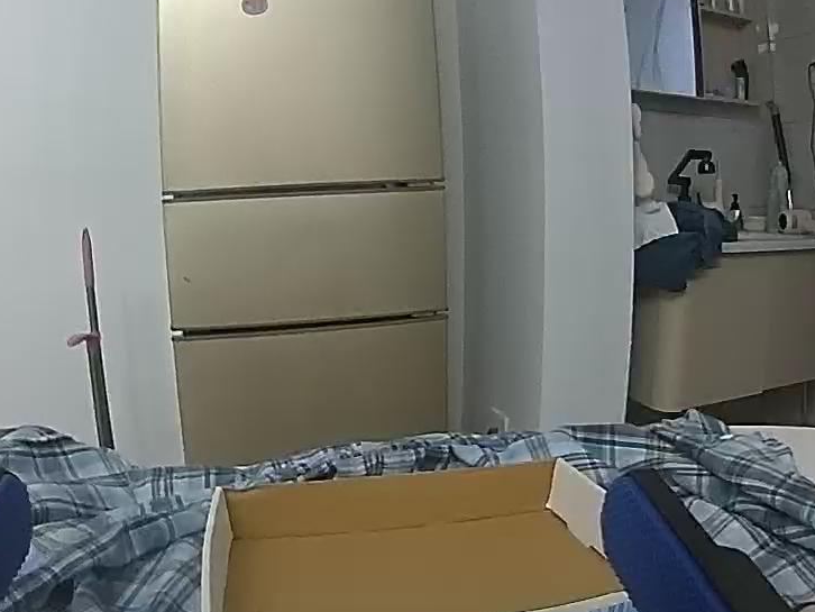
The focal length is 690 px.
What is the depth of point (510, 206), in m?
1.572
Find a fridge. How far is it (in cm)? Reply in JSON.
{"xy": [302, 110], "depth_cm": 122.2}
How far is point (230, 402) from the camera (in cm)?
125.8
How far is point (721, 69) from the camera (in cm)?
192.3
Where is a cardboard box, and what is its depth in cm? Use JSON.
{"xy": [414, 582], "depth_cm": 37.9}
